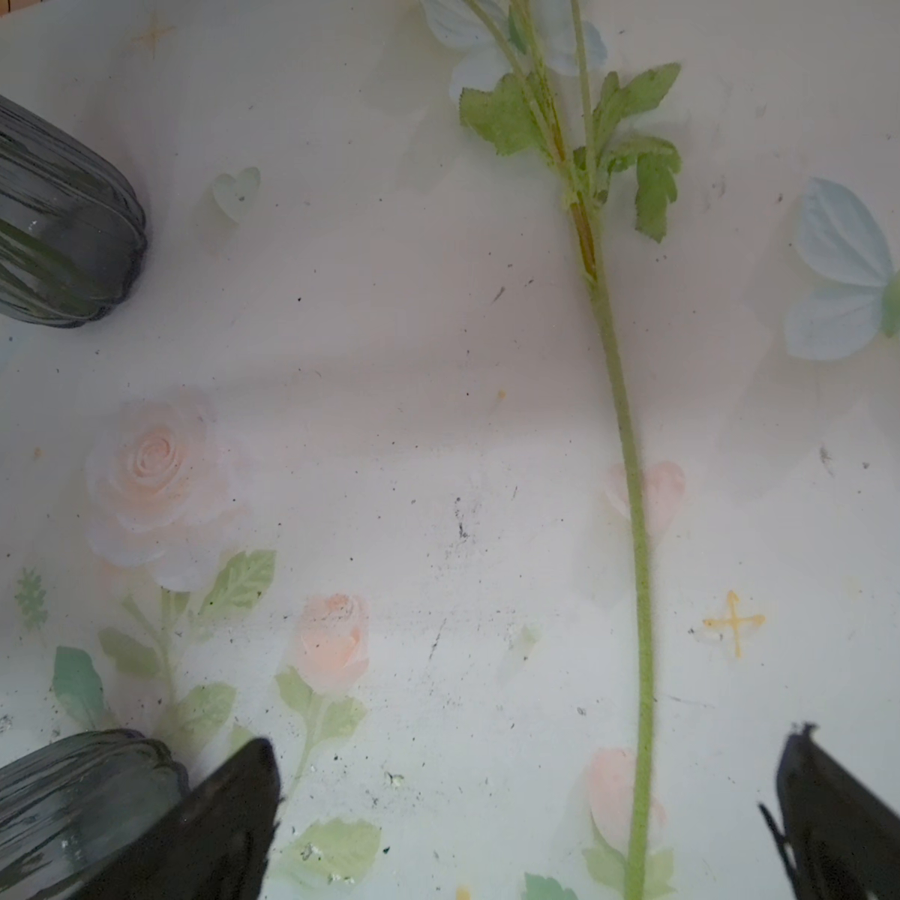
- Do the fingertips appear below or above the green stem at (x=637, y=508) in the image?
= below
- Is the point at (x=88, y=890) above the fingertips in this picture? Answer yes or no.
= no
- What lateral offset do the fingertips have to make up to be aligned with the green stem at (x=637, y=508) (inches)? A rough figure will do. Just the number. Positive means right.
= 2
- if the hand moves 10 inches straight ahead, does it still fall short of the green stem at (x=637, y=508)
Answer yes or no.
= no
